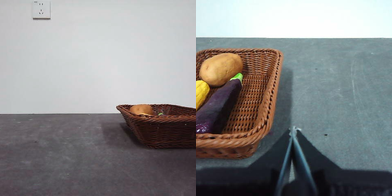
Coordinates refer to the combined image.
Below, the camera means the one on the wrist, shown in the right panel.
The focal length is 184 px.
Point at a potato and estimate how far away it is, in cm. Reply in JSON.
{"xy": [221, 68], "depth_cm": 36.1}
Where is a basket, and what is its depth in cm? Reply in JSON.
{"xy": [265, 102], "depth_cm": 26.0}
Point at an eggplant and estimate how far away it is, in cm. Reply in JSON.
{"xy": [216, 108], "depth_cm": 26.6}
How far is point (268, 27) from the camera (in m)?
0.702
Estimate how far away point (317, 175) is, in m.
0.063
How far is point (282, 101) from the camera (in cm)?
37.0
